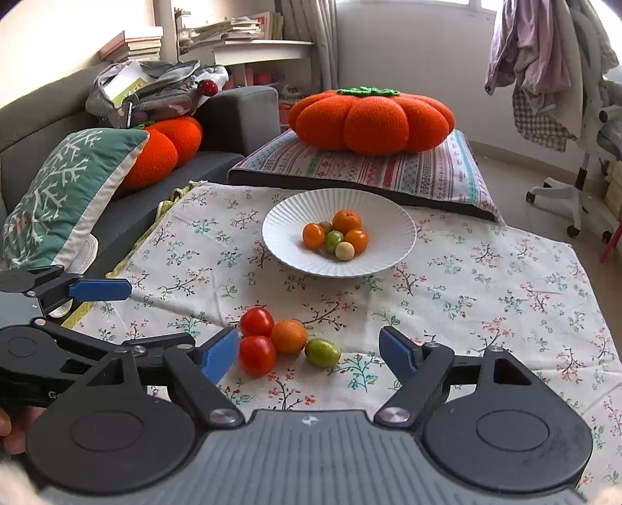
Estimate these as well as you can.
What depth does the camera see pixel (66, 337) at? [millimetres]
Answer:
Approximately 107 millimetres
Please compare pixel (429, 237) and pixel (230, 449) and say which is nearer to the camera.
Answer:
Pixel (230, 449)
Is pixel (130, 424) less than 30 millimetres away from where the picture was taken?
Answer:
No
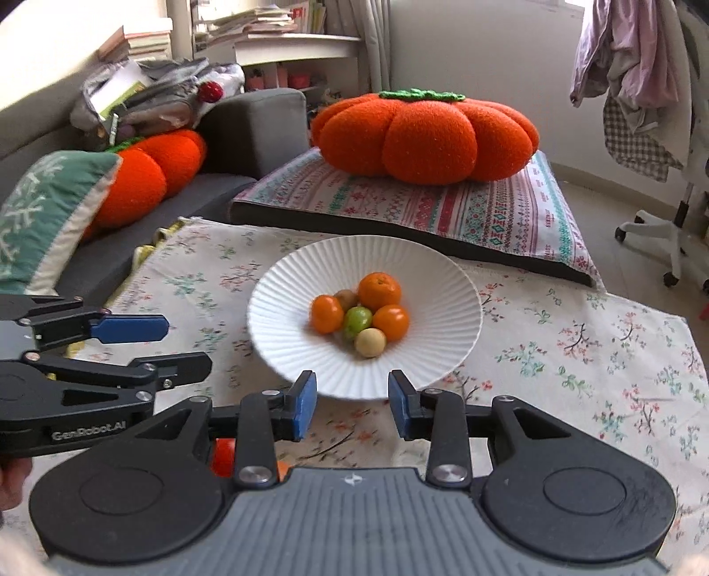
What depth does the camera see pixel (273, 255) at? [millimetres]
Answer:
Approximately 421 millimetres
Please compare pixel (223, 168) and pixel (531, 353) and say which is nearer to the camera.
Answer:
Pixel (531, 353)
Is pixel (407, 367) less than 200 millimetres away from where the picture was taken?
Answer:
No
